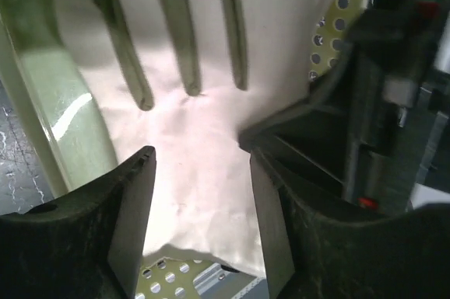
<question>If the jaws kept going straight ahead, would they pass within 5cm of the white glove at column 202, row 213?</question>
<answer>no</answer>
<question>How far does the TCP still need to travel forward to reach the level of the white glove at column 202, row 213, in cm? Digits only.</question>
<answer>1.8</answer>
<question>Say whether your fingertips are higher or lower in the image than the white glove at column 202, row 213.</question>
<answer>higher</answer>
